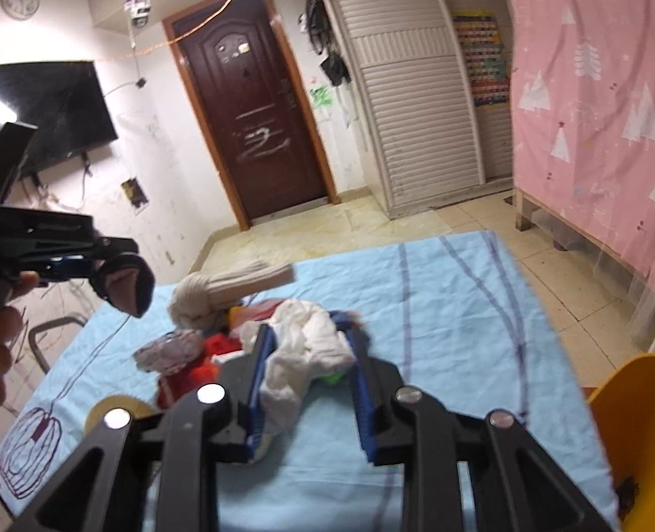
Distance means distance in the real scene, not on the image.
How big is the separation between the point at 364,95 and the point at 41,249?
6.144 ft

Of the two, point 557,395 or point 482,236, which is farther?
point 482,236

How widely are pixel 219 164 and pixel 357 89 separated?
51.20 inches

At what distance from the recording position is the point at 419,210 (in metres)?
2.050

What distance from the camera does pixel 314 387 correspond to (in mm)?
211

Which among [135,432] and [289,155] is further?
[289,155]

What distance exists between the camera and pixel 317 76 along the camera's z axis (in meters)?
2.077

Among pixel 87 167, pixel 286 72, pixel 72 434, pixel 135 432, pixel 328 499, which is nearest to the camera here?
pixel 135 432

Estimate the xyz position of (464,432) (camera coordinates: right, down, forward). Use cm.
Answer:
(3.6, 4.2, 6.6)

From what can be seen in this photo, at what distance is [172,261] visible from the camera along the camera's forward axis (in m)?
1.900

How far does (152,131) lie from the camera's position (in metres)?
1.904

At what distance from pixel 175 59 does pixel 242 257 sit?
1.721m

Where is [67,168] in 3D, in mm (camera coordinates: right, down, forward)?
(-1200, -455, 1018)

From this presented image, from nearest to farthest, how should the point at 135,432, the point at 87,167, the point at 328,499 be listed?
the point at 135,432
the point at 328,499
the point at 87,167

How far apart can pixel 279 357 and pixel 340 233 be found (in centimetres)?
202.5

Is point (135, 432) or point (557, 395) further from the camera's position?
point (557, 395)

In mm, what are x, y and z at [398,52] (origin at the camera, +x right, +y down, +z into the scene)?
(451, -1276, 1523)

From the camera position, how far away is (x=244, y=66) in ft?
6.794

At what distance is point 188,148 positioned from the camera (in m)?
2.250

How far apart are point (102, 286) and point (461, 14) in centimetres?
232.1

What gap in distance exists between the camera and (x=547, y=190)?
1.174 metres

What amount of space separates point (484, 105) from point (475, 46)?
421 mm

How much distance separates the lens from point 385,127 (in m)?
1.761
